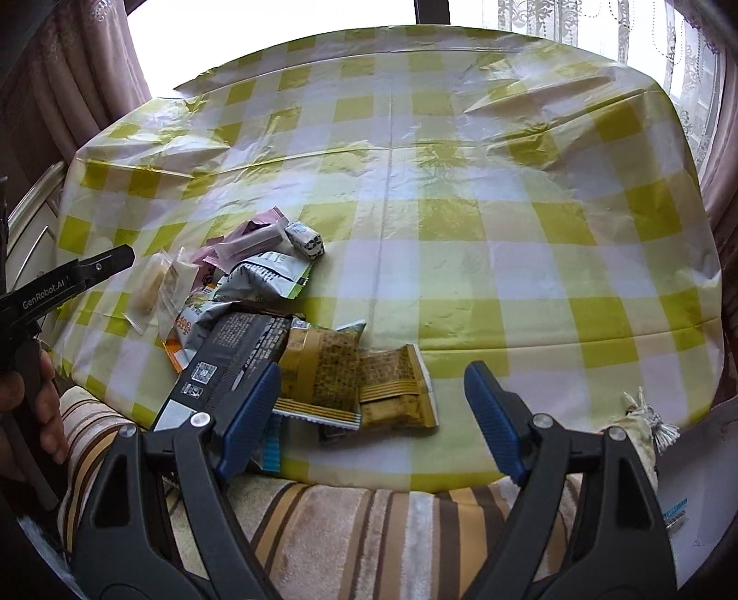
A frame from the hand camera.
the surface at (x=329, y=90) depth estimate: 36.1 centimetres
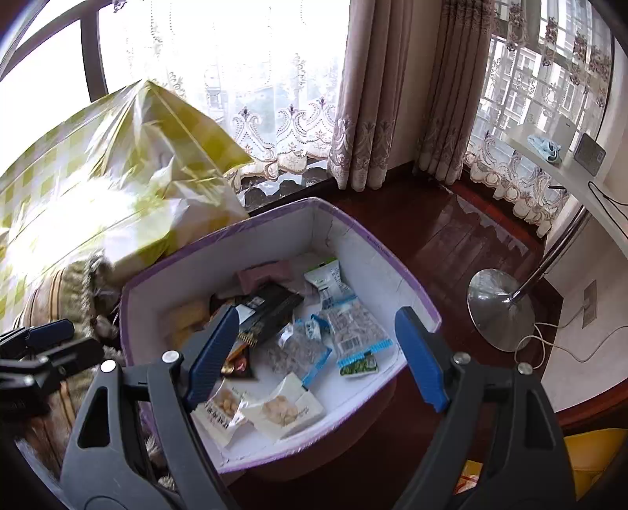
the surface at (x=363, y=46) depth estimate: 65.2 centimetres
